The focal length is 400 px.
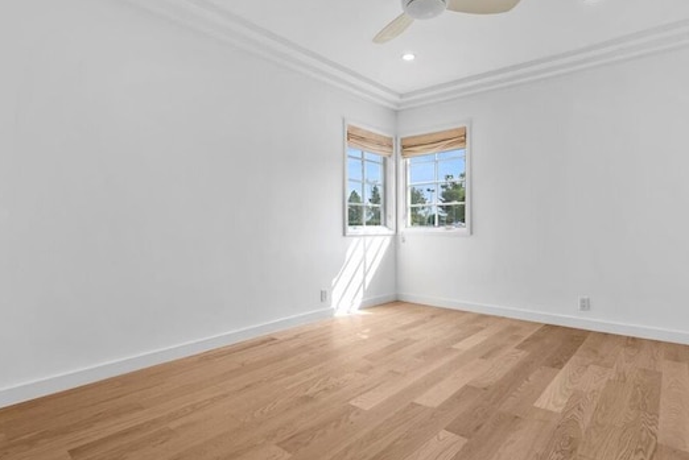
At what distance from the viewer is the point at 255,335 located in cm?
365

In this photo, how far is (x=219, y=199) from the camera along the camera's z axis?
338 cm

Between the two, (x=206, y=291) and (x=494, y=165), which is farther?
(x=494, y=165)

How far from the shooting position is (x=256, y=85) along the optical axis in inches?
144

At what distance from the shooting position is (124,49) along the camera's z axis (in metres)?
2.79

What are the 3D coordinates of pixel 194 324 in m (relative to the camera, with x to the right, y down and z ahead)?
(-1.18, 0.75, 3.23)

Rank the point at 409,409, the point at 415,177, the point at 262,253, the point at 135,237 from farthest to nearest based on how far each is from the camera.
the point at 415,177 > the point at 262,253 > the point at 135,237 > the point at 409,409

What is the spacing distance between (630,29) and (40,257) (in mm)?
4688

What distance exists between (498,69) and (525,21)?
0.98 m

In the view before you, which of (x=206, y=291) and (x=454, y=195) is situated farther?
(x=454, y=195)

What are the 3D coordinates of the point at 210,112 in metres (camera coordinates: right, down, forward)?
(-1.11, -0.98, 3.31)

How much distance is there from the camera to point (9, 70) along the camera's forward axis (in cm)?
233

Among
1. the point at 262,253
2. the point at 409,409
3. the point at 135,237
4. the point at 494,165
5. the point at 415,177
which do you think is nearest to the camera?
the point at 409,409

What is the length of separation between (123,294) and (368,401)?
1815 millimetres

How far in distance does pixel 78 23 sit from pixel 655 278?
488 centimetres

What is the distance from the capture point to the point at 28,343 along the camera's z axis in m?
2.42

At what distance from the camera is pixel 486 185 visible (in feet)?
14.9

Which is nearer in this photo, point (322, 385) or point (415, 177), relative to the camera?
point (322, 385)

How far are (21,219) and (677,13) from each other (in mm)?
4814

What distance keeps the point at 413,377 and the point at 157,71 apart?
286 centimetres

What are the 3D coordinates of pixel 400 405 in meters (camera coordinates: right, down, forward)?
(0.32, 0.99, 2.30)

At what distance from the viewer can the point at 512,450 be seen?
185cm

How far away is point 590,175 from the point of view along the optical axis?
12.5ft
